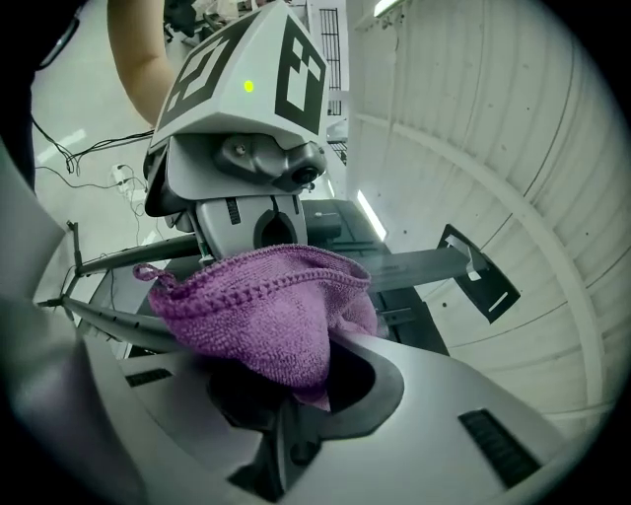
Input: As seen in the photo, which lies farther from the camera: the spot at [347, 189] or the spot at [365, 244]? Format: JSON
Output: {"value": "spot at [347, 189]"}
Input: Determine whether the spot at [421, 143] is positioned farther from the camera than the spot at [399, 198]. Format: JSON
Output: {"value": false}
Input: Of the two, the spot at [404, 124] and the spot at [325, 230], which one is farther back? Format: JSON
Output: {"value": "spot at [404, 124]"}
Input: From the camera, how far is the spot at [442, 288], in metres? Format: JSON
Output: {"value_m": 1.37}
